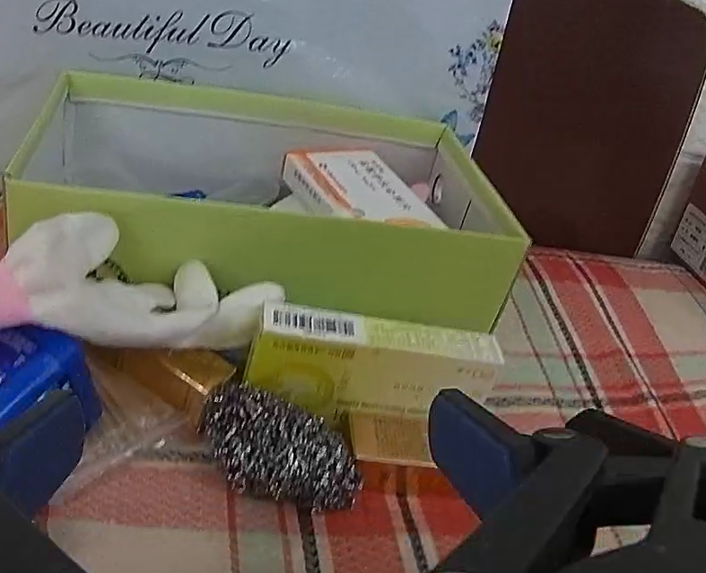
Is it the spot at (x=21, y=24) or the spot at (x=407, y=331) that's closer to the camera?

the spot at (x=407, y=331)

Distance of the spot at (x=410, y=82) from the lens? Roughly is fine.

0.45 meters

How far does the camera sit from the spot at (x=72, y=113)? Roughly is fine.

0.41 meters

Of the spot at (x=684, y=422) and the spot at (x=63, y=448), which sits deeper in the scene?

the spot at (x=684, y=422)

